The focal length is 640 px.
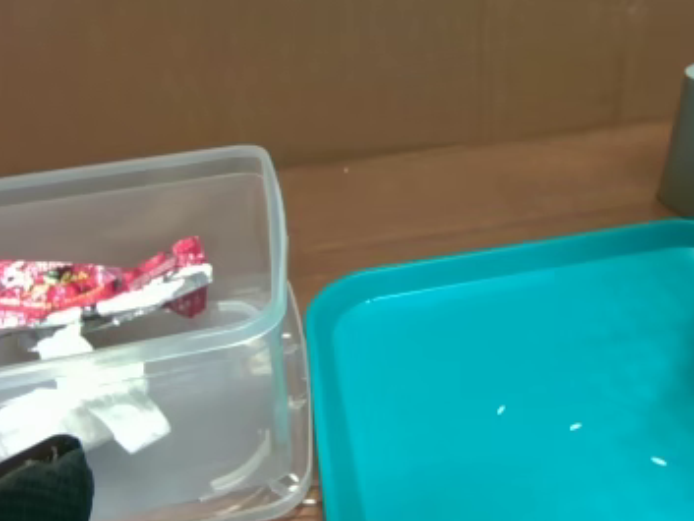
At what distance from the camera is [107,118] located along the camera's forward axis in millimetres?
590

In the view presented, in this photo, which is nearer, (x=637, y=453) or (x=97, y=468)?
(x=97, y=468)

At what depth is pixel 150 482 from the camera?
0.906ft

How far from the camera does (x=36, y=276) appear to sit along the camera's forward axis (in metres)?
0.389

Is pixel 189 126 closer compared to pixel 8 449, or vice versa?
pixel 8 449

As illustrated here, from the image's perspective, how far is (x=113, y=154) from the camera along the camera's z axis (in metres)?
0.608

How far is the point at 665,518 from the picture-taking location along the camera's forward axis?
259 millimetres

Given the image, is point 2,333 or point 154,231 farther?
point 154,231

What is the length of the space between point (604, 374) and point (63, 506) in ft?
0.986

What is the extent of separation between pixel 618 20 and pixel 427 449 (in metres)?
0.462

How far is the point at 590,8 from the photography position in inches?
22.13

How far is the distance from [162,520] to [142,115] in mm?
403

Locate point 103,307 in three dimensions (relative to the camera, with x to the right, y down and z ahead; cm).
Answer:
(-13.5, 2.6, 36.9)

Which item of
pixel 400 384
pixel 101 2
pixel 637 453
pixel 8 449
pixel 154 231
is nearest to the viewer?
pixel 8 449

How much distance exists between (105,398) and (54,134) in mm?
421

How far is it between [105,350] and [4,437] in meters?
0.057

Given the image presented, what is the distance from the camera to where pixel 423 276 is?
419 millimetres

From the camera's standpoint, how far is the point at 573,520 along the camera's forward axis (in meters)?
0.266

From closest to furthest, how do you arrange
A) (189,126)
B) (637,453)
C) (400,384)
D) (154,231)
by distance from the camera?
1. (637,453)
2. (400,384)
3. (154,231)
4. (189,126)

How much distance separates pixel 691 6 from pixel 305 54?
1.194 feet

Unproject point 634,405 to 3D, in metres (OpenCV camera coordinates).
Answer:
(0.145, 0.074, 0.312)

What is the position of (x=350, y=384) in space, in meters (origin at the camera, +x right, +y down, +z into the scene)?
(0.003, 0.068, 0.354)

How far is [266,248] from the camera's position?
402 mm
